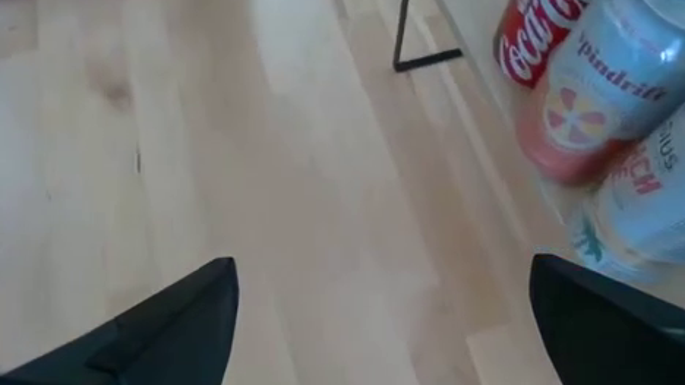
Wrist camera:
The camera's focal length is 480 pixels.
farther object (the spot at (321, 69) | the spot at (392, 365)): The spot at (321, 69)
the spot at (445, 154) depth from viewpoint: 0.470 m
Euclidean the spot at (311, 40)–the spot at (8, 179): 0.337 m
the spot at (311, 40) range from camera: 0.533 m
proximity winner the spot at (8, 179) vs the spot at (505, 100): The spot at (505, 100)
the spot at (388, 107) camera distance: 0.493 m
